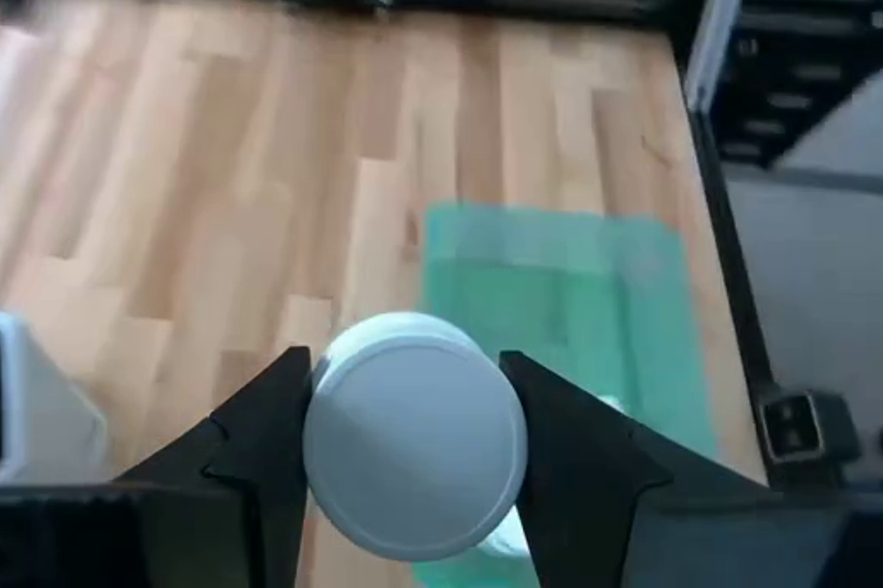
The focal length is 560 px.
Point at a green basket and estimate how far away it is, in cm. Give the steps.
Position in the image: (561, 285)
Opposite edges: (427, 221), (698, 346)
Size in the image = sqrt((698 - 427)^2 + (346 - 221)^2) = 298 px
Physical size: about 23.9 cm
Distance from the camera = focal length * physical size / size in the image = 560 * 23.9 / 298 = 44.9 cm
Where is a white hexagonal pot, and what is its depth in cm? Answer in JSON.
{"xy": [52, 419], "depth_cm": 30.5}
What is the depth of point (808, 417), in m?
0.372
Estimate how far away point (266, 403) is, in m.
0.080
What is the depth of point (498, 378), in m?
0.087
